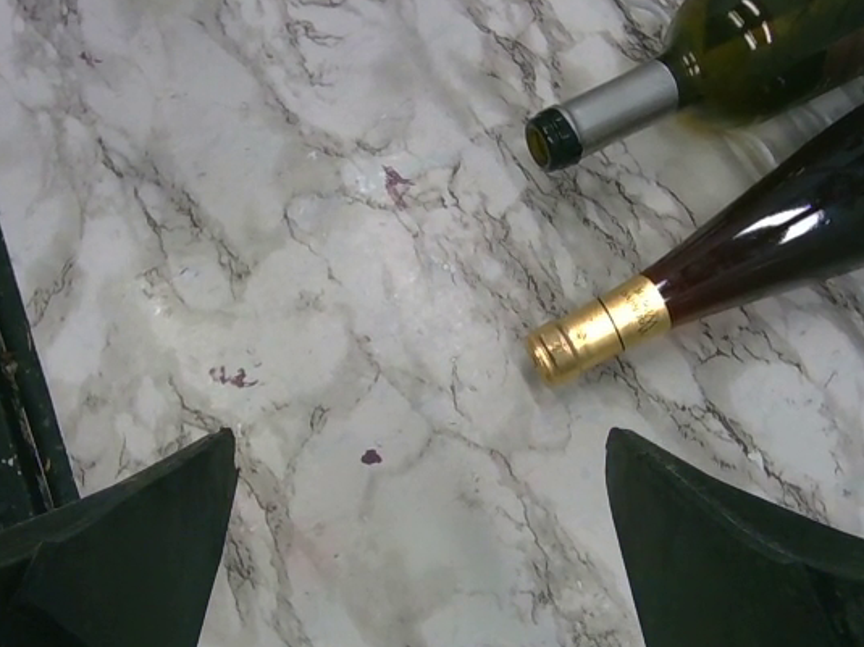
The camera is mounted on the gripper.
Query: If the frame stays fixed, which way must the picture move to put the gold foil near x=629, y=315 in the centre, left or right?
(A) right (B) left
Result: B
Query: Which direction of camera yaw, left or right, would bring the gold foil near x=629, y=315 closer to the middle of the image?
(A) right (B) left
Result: A
